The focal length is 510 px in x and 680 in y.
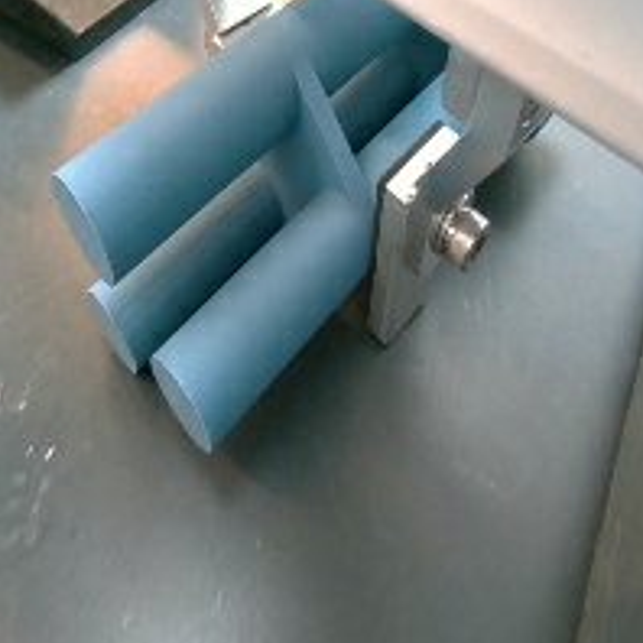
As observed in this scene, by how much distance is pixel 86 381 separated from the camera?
0.12 meters

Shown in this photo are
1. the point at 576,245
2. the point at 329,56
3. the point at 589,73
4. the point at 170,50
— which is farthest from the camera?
the point at 170,50

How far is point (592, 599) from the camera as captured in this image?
0.10 meters

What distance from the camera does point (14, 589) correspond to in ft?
0.33

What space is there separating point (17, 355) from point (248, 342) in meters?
0.07

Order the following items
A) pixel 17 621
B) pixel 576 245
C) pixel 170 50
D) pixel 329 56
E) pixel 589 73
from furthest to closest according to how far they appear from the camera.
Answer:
pixel 170 50
pixel 576 245
pixel 329 56
pixel 17 621
pixel 589 73

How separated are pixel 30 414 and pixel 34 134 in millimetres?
87

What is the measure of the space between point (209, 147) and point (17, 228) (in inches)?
3.13

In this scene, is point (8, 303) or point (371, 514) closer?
point (371, 514)

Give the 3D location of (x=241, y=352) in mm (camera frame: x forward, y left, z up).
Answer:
(105, 17, -5)

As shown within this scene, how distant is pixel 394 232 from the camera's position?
0.370 feet

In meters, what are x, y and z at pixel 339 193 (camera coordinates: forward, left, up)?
(0.121, -0.004, 0.023)

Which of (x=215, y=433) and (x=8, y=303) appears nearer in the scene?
(x=215, y=433)

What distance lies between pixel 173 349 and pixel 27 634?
0.05 meters

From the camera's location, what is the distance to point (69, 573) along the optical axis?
0.10 m

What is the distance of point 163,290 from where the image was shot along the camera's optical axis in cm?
12.1

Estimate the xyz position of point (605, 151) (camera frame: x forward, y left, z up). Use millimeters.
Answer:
(182, -100, 45)

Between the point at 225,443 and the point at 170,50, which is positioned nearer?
the point at 225,443

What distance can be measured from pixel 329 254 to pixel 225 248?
29mm

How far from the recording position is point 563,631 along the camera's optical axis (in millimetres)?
104

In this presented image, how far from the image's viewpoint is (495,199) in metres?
0.17

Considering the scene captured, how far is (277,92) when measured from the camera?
0.380 feet

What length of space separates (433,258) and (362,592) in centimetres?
5.9
